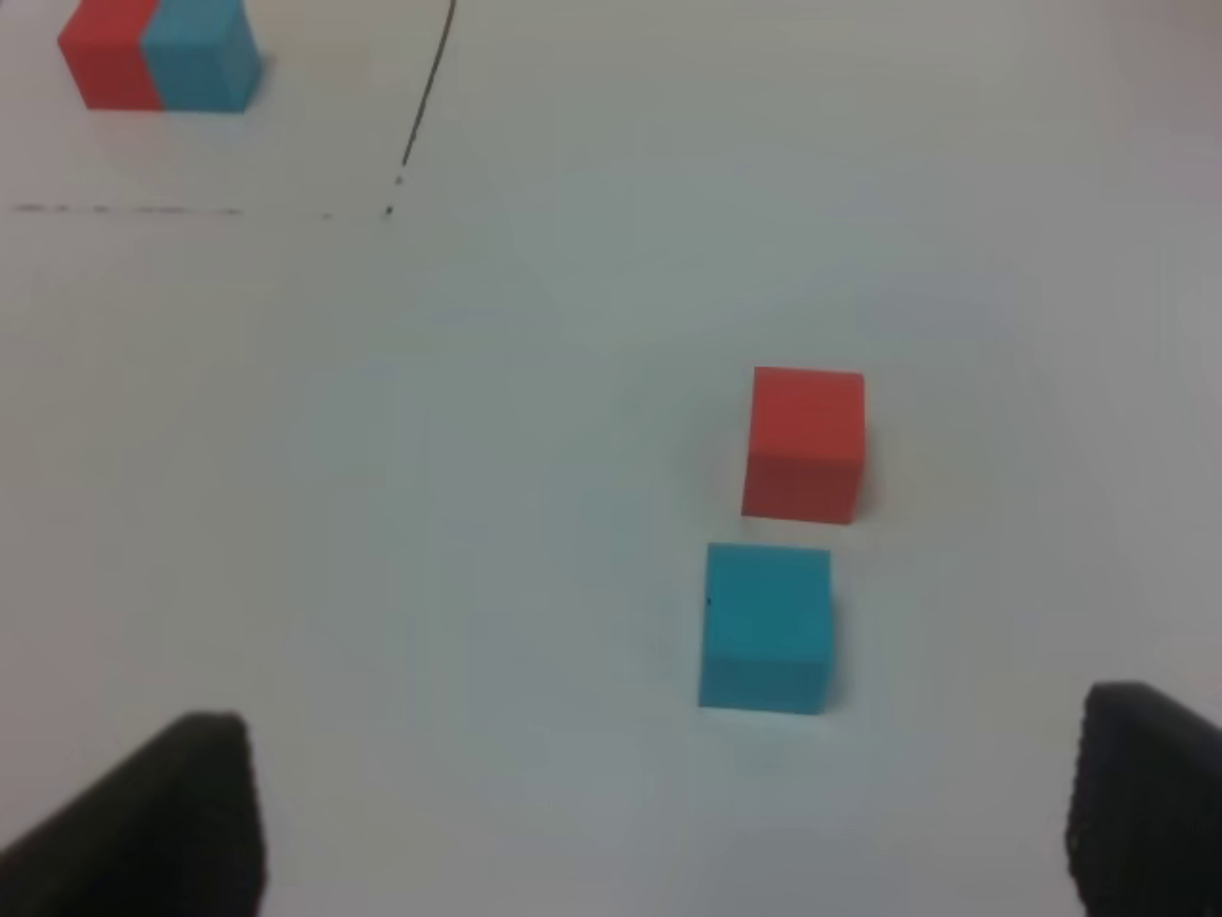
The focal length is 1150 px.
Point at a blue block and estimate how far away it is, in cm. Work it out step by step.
Location: (766, 593)
Opposite edges: (764, 709), (773, 549)
Span in pixels = sqrt((773 - 764)^2 + (709 - 549)^2) = 160 px
True span ≈ 5.0 cm
Depth = focal length * true span / span in pixels = 1150 * 5.0 / 160 = 35.9 cm
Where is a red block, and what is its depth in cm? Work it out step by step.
Location: (808, 411)
Opposite edges: (800, 520), (812, 372)
Span in pixels = sqrt((812 - 800)^2 + (520 - 372)^2) = 148 px
True span ≈ 5.3 cm
Depth = focal length * true span / span in pixels = 1150 * 5.3 / 148 = 41.2 cm
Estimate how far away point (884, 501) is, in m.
0.419
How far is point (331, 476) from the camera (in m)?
0.432
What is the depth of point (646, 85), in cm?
59.3
